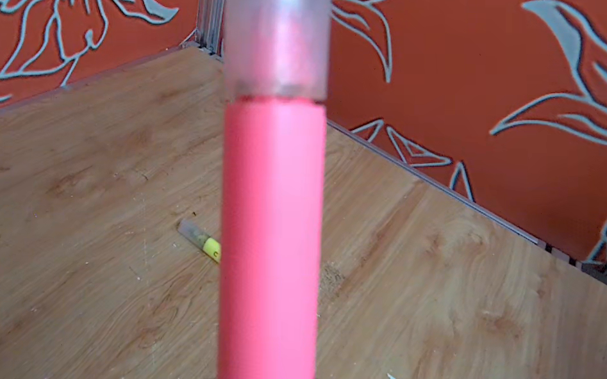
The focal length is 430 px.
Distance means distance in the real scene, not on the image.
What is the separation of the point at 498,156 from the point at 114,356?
1.847ft

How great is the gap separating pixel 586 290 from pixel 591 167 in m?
0.153

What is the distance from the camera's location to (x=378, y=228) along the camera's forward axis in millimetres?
538

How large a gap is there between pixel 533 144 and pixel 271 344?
654 mm

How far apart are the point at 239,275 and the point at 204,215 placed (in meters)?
0.430

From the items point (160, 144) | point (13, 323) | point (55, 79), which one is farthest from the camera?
point (55, 79)

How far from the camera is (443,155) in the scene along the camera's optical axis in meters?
0.703

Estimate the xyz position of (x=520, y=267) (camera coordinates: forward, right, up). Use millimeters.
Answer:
(557, 252, -84)

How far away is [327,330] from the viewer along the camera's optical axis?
1.375ft

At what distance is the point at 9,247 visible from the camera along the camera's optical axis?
0.378 meters

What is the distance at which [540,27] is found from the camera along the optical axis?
565 mm

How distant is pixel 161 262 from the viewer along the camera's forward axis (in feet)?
1.370

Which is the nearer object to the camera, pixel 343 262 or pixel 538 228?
pixel 343 262

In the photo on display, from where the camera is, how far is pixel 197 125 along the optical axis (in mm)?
588

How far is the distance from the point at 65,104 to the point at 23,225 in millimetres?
208

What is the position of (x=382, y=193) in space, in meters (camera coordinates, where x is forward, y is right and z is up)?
(0.590, 0.100, -0.003)

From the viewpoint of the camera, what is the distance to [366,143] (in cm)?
75.5

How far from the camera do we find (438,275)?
1.674 feet

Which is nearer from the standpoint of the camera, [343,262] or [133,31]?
[343,262]

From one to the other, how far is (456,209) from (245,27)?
0.590 meters

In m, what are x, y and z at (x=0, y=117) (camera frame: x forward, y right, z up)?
(0.493, -0.380, 0.084)

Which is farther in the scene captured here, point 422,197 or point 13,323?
point 422,197

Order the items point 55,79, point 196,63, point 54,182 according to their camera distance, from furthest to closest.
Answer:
point 196,63 → point 55,79 → point 54,182
